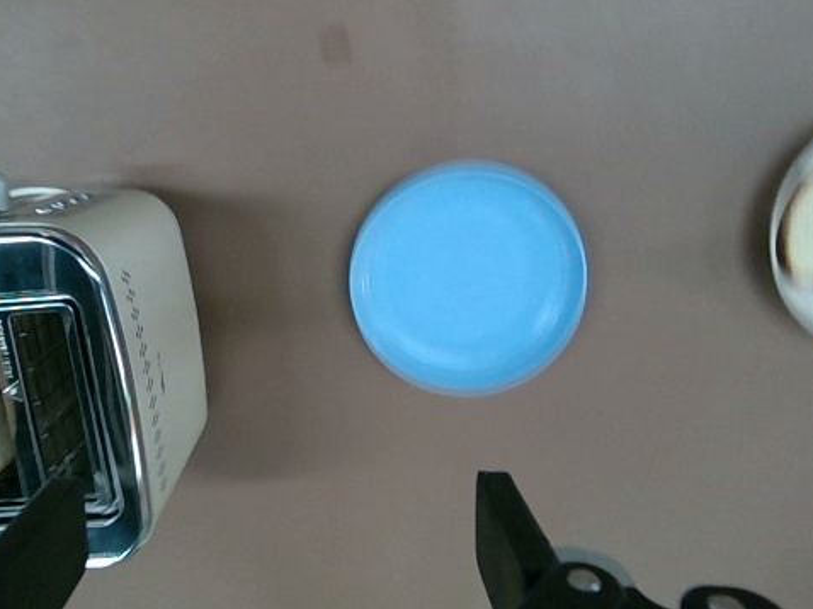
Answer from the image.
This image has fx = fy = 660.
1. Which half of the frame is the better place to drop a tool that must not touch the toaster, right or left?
right
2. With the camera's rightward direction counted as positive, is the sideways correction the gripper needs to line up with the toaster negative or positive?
negative
